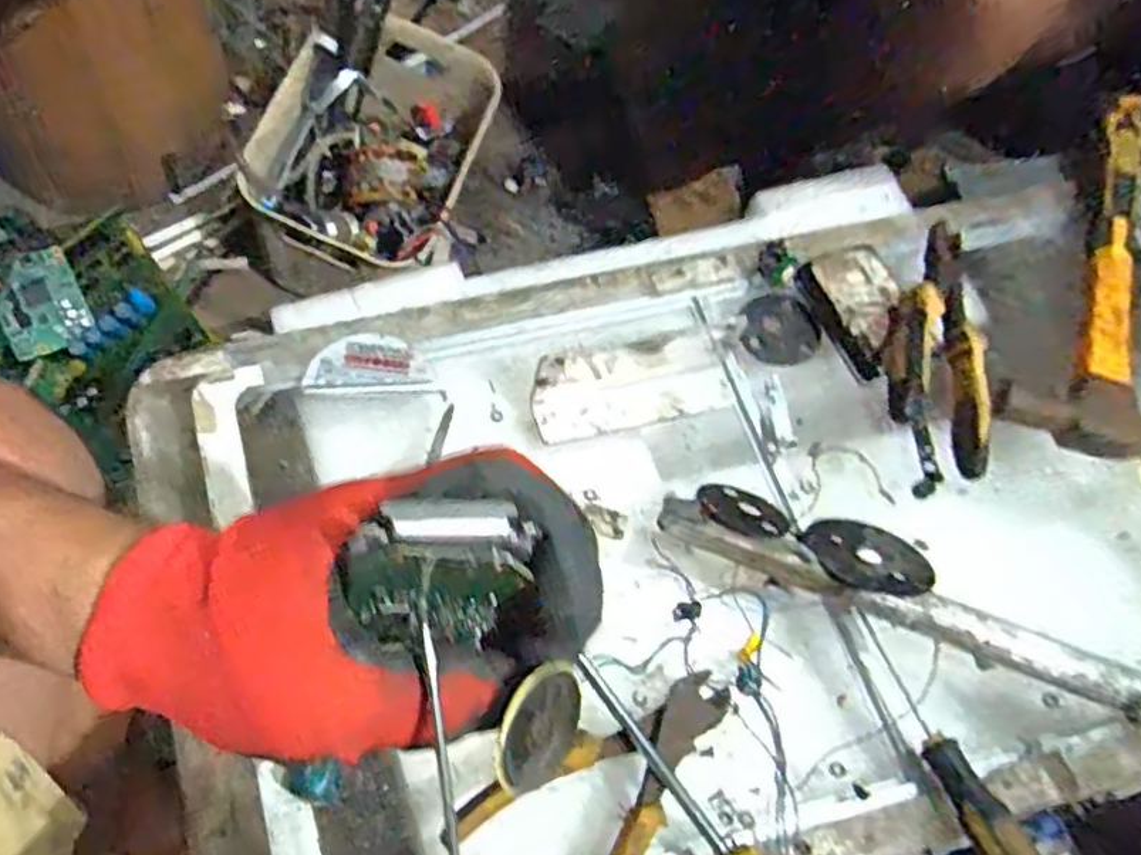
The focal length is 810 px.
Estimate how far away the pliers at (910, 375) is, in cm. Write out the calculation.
Edge pixels: (938, 222), (971, 482)
Physical size across the view ≈ 16.6 cm
Size in pixels = √((971 − 938)² + (482 − 222)²) = 262 px
Depth = focal length × physical size ÷ size in pixels = 810 × 16.6 ÷ 262 = 51.3 cm
